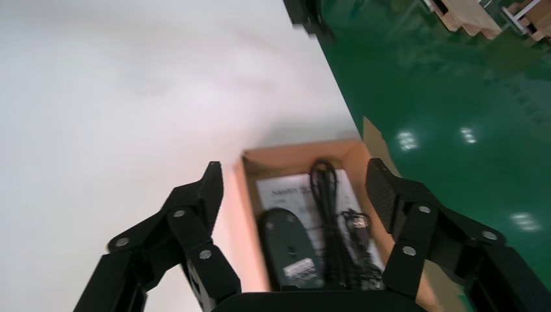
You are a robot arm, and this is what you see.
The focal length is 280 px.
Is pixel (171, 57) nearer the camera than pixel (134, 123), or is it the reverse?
pixel (134, 123)
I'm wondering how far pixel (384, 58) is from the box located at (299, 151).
approximately 2108 millimetres
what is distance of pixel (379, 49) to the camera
approximately 2210 millimetres
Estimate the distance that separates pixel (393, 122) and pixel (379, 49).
approximately 715 millimetres
